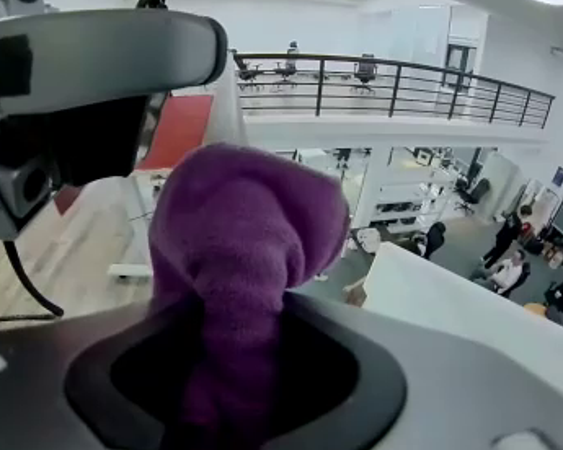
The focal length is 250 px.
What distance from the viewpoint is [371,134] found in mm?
3429

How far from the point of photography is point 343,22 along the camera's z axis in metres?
5.91

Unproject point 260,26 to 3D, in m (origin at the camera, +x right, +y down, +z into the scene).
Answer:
(-0.445, -5.611, 5.550)

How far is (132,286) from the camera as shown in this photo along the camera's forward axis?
1.21 metres

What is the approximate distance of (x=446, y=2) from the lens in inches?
129.06

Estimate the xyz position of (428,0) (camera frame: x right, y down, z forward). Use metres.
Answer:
(3.473, -4.574, 3.630)

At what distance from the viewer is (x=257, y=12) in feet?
17.35

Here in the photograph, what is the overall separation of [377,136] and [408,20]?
153.73 inches

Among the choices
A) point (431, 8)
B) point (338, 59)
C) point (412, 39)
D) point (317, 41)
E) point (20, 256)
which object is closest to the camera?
point (20, 256)

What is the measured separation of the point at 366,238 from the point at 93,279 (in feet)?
13.18

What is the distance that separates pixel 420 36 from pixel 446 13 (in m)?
0.87

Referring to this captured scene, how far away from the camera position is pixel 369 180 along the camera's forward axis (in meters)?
4.29

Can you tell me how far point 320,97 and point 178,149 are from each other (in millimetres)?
2860

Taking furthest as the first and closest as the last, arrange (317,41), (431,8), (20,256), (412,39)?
1. (317,41)
2. (412,39)
3. (431,8)
4. (20,256)

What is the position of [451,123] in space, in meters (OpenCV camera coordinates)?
(2.986, -1.587, 3.641)

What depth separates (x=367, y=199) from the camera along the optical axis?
4574 mm

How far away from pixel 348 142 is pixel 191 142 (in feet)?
10.00

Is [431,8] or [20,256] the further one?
[431,8]

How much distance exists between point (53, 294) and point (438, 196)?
6.12 m

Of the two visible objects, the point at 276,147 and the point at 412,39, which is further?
the point at 412,39

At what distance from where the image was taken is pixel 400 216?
198.26 inches

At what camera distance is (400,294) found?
231.6 cm

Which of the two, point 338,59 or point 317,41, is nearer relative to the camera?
point 338,59
